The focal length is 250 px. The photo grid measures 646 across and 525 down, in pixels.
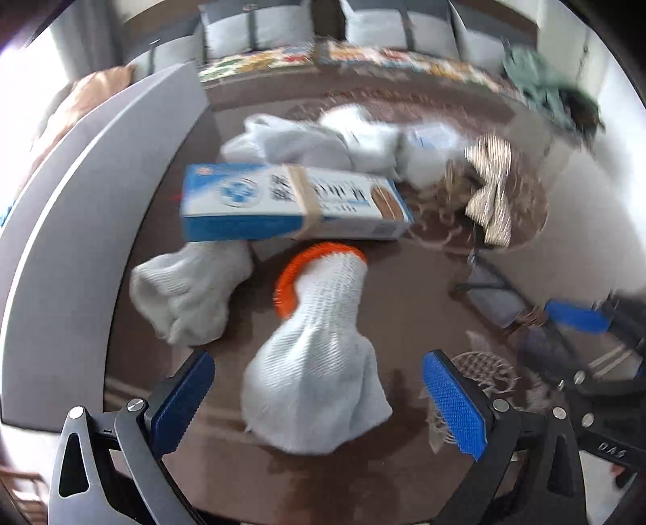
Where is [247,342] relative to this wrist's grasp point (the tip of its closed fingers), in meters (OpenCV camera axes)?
(-0.043, 0.004, 0.020)

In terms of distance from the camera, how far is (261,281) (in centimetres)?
16.9

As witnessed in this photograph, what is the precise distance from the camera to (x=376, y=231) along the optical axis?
0.155m

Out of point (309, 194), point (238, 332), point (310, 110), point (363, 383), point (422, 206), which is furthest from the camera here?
point (310, 110)

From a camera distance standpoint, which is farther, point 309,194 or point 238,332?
point 238,332

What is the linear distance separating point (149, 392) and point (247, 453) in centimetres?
8.3

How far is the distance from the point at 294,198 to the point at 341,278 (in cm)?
4.8

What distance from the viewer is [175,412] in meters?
0.067

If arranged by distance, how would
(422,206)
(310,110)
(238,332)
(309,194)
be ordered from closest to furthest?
(309,194) → (238,332) → (422,206) → (310,110)

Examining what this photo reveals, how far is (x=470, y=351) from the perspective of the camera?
0.448 feet

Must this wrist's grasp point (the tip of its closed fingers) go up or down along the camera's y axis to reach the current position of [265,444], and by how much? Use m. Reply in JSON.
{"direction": "down", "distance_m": 0.062}

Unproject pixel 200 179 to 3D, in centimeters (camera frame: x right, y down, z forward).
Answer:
(-6.3, -5.5, 11.8)

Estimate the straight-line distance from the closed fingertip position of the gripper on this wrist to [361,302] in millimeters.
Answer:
45

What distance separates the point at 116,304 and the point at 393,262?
0.233 meters

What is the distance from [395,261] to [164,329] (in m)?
0.155

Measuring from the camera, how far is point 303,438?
0.092 metres

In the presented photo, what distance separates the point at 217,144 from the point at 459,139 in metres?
0.271

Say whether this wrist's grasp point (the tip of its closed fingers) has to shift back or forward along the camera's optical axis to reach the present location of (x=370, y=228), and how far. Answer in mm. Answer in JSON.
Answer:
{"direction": "forward", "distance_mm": 20}

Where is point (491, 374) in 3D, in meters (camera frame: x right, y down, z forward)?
(0.117, 0.063, 0.128)

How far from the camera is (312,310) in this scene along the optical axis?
0.369 ft

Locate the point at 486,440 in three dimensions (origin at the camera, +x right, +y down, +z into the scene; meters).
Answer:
(0.050, 0.047, 0.049)

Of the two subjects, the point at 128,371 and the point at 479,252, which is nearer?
the point at 128,371

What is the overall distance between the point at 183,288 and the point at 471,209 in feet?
0.615

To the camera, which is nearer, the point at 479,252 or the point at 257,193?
the point at 257,193

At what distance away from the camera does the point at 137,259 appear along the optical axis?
18.7cm

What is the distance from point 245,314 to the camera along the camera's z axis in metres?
0.158

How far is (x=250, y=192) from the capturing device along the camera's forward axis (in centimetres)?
12.1
